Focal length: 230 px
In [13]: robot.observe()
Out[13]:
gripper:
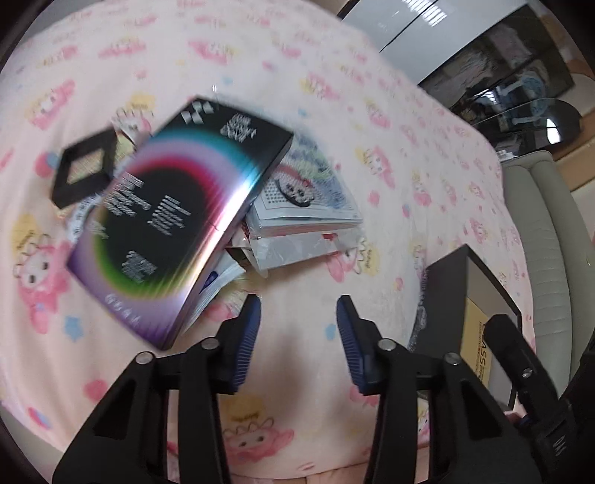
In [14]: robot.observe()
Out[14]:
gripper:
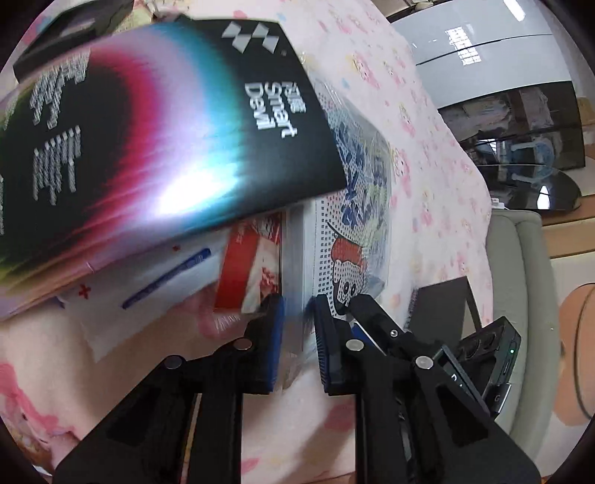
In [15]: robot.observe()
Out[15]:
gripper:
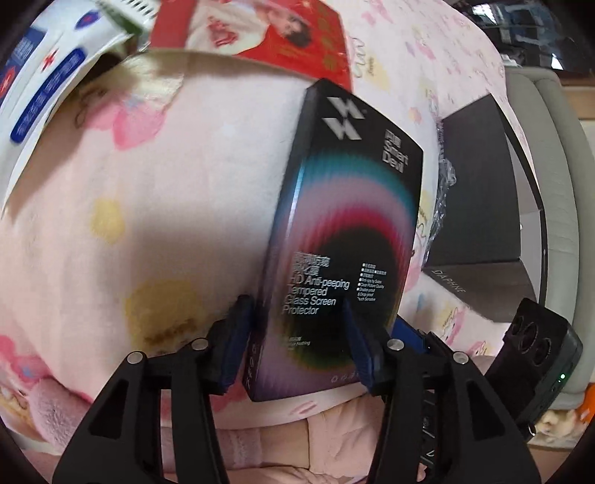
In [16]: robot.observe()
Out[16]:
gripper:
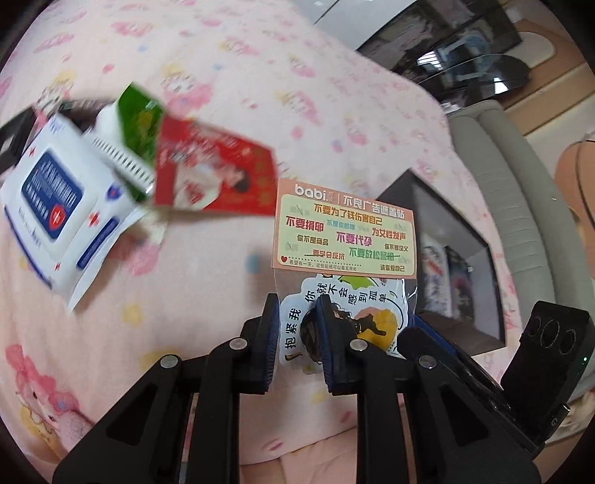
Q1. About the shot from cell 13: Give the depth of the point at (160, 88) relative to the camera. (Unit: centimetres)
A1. 20.0

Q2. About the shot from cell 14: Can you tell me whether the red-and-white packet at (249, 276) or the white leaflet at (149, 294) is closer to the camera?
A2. white leaflet

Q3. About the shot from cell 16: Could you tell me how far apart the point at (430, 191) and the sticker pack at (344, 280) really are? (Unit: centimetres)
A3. 31.1

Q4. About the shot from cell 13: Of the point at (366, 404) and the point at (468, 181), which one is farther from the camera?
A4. point at (468, 181)

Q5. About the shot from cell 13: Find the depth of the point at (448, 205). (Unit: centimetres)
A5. 50.4

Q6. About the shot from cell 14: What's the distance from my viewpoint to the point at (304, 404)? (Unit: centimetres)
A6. 14.5

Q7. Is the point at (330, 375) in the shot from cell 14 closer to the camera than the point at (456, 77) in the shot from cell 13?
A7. yes

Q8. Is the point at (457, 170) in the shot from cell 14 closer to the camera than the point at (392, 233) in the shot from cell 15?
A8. no

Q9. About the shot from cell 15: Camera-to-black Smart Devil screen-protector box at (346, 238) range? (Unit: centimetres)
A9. 11.5

